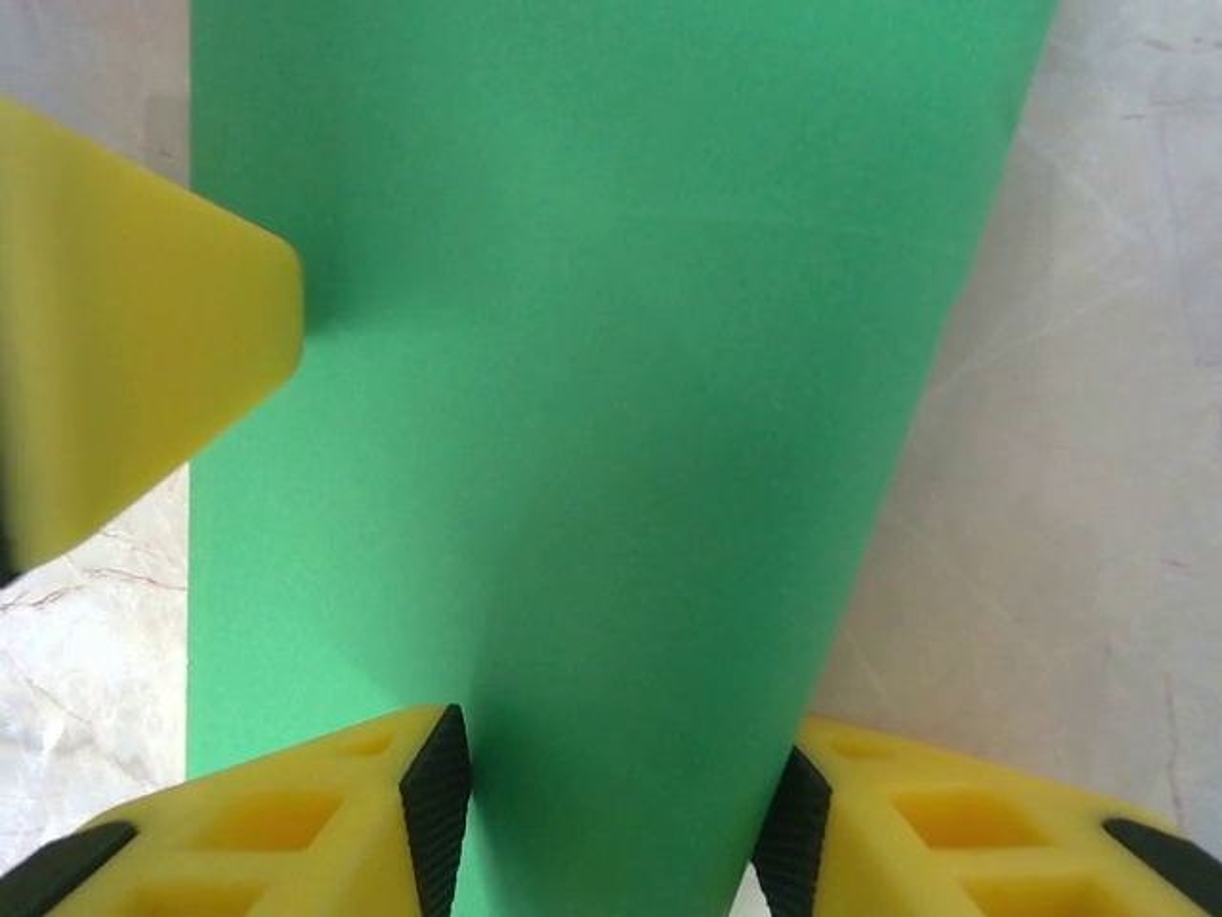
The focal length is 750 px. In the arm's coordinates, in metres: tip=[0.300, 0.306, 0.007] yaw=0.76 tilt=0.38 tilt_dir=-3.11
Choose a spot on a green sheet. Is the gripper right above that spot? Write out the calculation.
Green sheet: pixel (638, 253)
Spot straight below the gripper: (613, 744)
Gap right in the picture ~ 0.005 m
Gap up in the picture ~ 0.059 m
Picture right, in the arm's axes = (cos(yaw), sin(yaw)) = (cos(0.76), sin(0.76)) = (0.725, 0.689)
Picture up, in the arm's axes = (-sin(yaw), cos(yaw)) = (-0.689, 0.725)
Move = gap right * picture right + gap up * picture up = 0.005 * (0.725, 0.689) + 0.059 * (-0.689, 0.725) = (-0.037, 0.046) m
Goal = tip + move = (0.300, 0.306) + (-0.037, 0.046) = (0.263, 0.352) m
Distance to move = sqrt((-0.037)**2 + 0.046**2) = 0.059 m
Lined up (within 0.02 m)? 0.059 >= 0.02, so no
